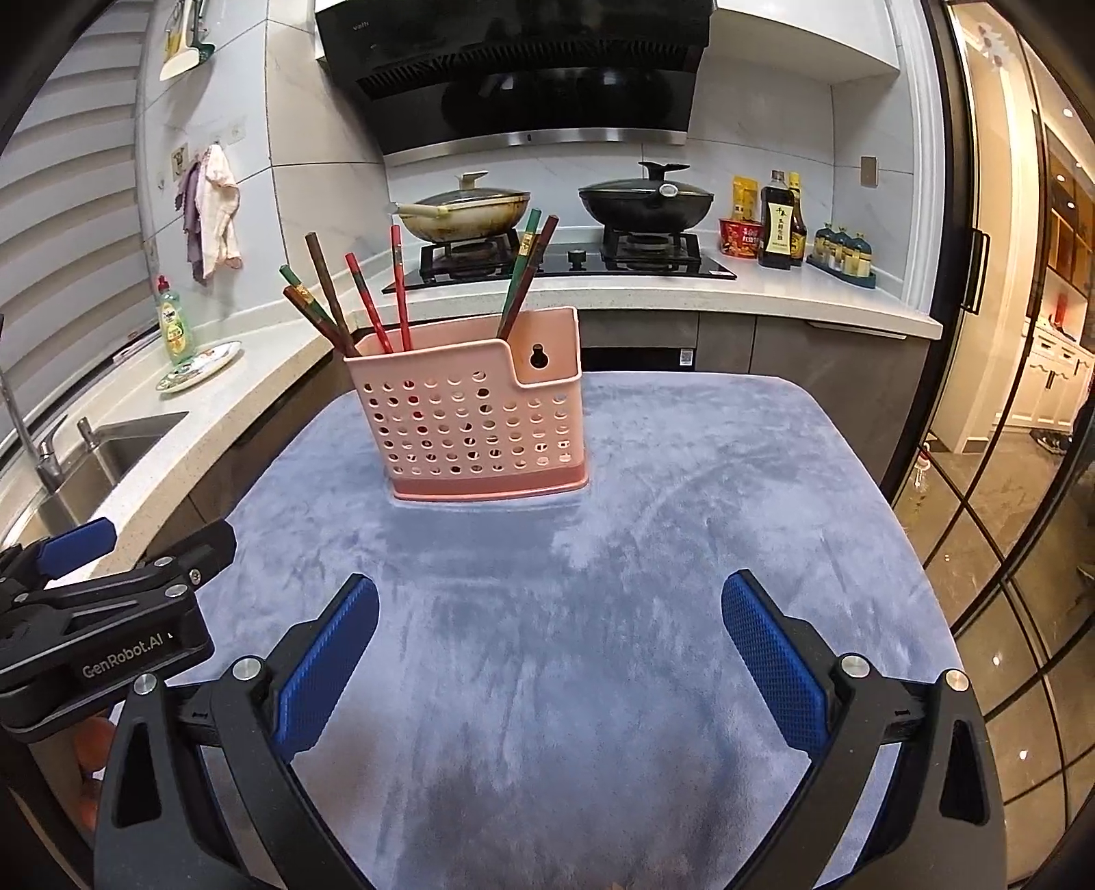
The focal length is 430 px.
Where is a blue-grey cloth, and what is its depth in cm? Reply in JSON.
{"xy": [553, 712], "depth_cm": 21.7}
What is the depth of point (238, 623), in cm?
26.7
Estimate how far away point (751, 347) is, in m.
0.760
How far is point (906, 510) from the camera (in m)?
0.999
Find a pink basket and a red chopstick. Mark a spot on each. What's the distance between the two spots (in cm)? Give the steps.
Pink basket: at (473, 415), depth ≈ 32.7 cm
Red chopstick: at (351, 261), depth ≈ 31.1 cm
Offset across the image ≈ 17.9 cm
Depth offset = 32.7 - 31.1 = 1.6 cm
Distance = sqrt(offset across the image^2 + depth offset^2) = sqrt(17.9^2 + 1.6^2) = 18.0 cm
